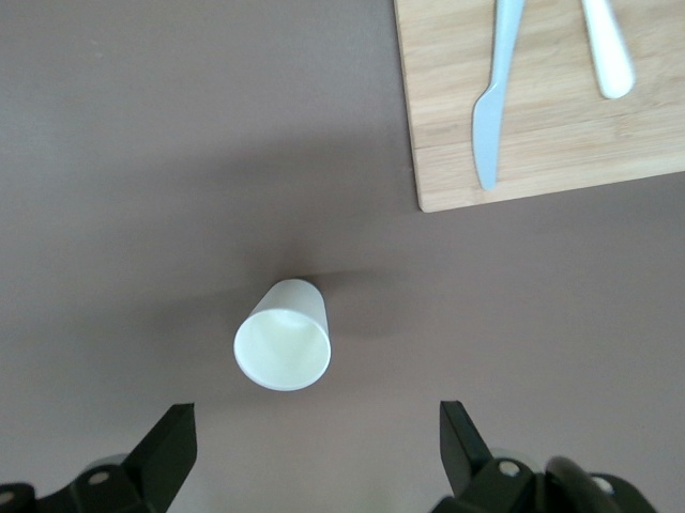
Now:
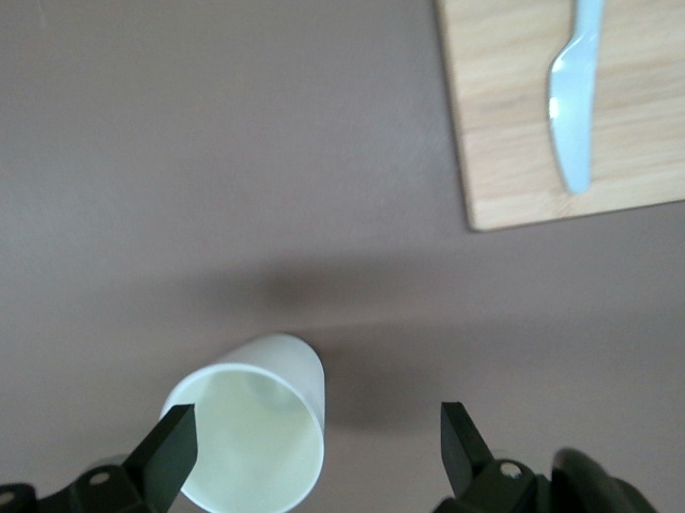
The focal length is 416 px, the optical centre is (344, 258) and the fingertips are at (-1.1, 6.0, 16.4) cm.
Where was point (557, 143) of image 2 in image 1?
[476, 156]
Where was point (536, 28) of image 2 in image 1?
[466, 77]
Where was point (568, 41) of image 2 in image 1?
[487, 87]
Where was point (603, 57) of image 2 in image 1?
[508, 99]
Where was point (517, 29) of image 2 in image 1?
[453, 78]
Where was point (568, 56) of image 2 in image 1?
[486, 98]
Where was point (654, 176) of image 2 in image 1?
[537, 178]
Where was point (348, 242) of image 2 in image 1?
[337, 218]
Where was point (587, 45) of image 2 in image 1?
[498, 91]
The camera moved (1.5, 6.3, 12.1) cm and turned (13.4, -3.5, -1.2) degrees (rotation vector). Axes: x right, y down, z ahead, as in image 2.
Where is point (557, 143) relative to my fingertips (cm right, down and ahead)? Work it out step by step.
Same point in image 1: (476, 156)
Lens distortion: small
With the camera's turn undone = (476, 156) rotated by (-13.4, 3.5, 1.2) degrees = (502, 257)
Disparity in y = 257 − 143 = 114 px
Pixels from centre = 257 − 258 = -1 px
Depth = (focal length × move down − pixels from centre × move ahead) ÷ disparity = (416 × 6.3 − (-1) × 12.1) ÷ 114 = (2620.8 − (-12.1)) ÷ 114 = 2632.9 ÷ 114 = 23.1 cm
Right of the camera = (x − centre x) × depth ÷ focal length = (557 − 344) × 23.1 ÷ 416 = 11.8 cm
Down from the camera = (y − centre y) × depth ÷ focal length = (143 − 258) × 23.1 ÷ 416 = -6.4 cm
Offset = (right, down, depth) − fingertips = (11.8, -6.4, 23.1) − (-1.1, 6.0, 16.4) = (12.9, -12.4, 6.7) cm
Would the fingertips close on that exact spot? no
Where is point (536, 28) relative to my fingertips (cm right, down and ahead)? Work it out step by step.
Same point in image 1: (466, 77)
Lens distortion: small
With the camera's turn undone = (466, 77) rotated by (-13.4, 3.5, 1.2) degrees = (487, 184)
Disparity in y = 184 − 28 = 156 px
Pixels from centre = 184 − 258 = -74 px
Depth = (focal length × move down − pixels from centre × move ahead) ÷ disparity = (416 × 6.3 − (-74) × 12.1) ÷ 156 = (2620.8 − (-895.4)) ÷ 156 = 3516.2 ÷ 156 = 22.5 cm
Right of the camera ≈ 10.6 cm
Down from the camera ≈ -12.6 cm
Offset = (right, down, depth) − fingertips = (10.6, -12.6, 22.5) − (-1.1, 6.0, 16.4) = (11.7, -18.6, 6.1) cm
Would the fingertips close on that exact spot? no
